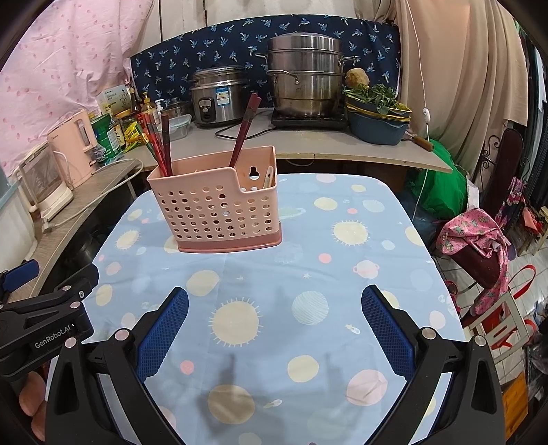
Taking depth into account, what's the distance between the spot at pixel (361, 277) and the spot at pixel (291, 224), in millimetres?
About 156 mm
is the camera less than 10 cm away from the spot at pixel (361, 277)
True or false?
False
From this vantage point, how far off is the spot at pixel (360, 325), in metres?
About 0.229 m
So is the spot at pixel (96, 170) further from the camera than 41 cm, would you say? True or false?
True
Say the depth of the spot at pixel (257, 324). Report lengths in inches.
About 9.7 in
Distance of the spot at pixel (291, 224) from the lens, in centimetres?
About 38.3 cm
